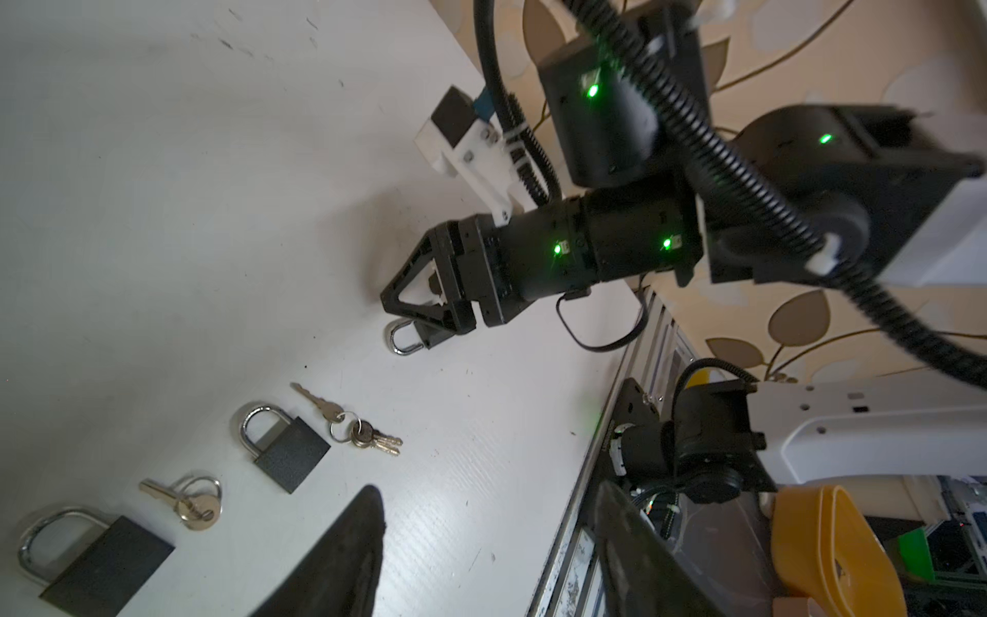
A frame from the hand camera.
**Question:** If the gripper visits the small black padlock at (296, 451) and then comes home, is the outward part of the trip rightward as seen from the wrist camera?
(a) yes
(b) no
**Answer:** (b) no

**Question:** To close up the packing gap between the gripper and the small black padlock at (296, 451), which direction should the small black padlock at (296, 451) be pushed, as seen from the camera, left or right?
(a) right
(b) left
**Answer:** (a) right

